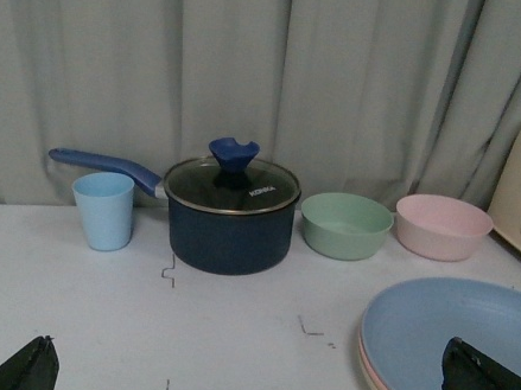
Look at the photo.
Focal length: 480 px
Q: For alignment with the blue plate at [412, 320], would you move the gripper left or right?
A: From what I can see, right.
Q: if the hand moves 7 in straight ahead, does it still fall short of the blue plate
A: Yes
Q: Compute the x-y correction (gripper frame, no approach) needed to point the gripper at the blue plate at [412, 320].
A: Move 8.3 in right and 9.4 in down.
